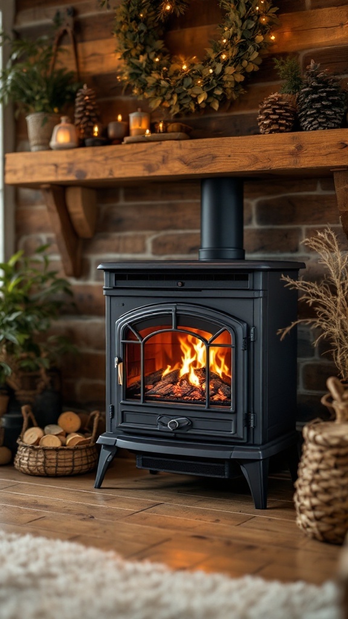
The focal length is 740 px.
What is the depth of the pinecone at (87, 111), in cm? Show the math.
Opposite edges: (85, 84), (85, 138)
Actual size ≈ 26.0 cm
Size in pixels = 138 − 84 = 54 px
Depth = focal length × actual size / size in pixels = 740 × 26.0 / 54 = 356.3 cm
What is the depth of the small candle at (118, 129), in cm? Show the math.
Opposite edges: (118, 114), (118, 143)
Actual size ≈ 13.5 cm
Size in pixels = 143 − 114 = 29 px
Depth = focal length × actual size / size in pixels = 740 × 13.5 / 29 = 344.5 cm
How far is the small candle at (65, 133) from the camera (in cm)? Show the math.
Opposite edges: (63, 116), (63, 149)
Actual size ≈ 15.4 cm
Size in pixels = 149 − 116 = 33 px
Depth = focal length × actual size / size in pixels = 740 × 15.4 / 33 = 345.3 cm
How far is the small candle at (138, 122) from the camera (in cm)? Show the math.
Opposite edges: (139, 108), (139, 135)
Actual size ≈ 12.4 cm
Size in pixels = 135 − 108 = 27 px
Depth = focal length × actual size / size in pixels = 740 × 12.4 / 27 = 339.9 cm
